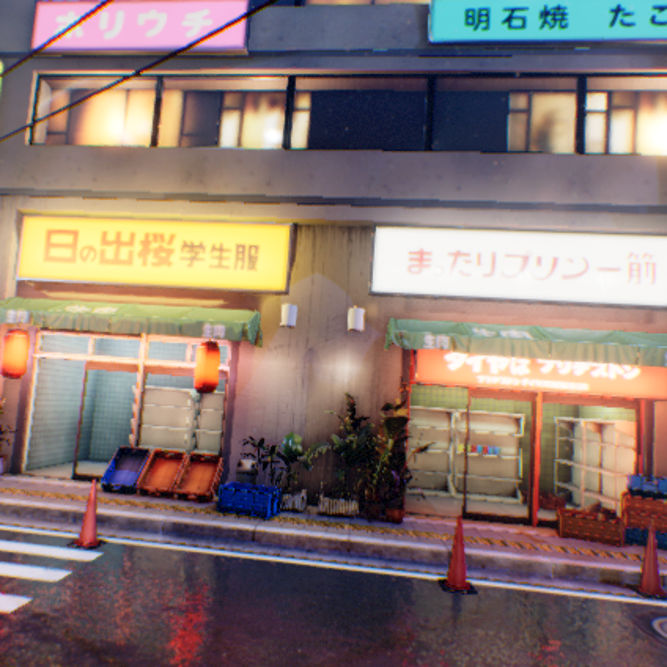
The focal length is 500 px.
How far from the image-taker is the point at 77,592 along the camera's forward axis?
4.81 metres

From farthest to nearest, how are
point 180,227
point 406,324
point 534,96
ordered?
point 534,96 > point 180,227 > point 406,324

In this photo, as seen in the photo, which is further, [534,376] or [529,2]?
[529,2]

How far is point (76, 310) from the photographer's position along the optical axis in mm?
9353

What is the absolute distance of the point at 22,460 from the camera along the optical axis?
31.4 ft

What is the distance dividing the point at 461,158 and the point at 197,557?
8230 mm

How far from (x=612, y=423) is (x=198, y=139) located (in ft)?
33.9

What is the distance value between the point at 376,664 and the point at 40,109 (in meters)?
12.0

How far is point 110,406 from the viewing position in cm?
1272

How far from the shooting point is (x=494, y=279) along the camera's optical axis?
9.59 meters

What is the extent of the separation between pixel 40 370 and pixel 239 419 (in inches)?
183

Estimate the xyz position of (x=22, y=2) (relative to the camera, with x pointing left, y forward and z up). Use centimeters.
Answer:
(672, 1067, 710)

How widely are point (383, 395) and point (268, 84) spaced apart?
6.82m

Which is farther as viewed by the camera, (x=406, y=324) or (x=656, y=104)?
(x=656, y=104)

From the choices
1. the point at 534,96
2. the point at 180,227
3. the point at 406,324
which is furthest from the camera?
the point at 534,96

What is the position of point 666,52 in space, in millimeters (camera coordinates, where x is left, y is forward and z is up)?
(-5991, 9980, 5073)

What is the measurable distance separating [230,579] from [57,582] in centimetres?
185

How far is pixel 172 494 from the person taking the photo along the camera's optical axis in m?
8.63

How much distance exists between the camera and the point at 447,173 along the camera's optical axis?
979 centimetres

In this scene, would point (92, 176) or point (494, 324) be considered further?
point (92, 176)

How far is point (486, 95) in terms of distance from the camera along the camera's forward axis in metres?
10.7

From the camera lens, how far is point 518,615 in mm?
5449

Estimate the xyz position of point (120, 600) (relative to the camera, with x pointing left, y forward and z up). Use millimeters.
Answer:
(2135, 4733, -2667)
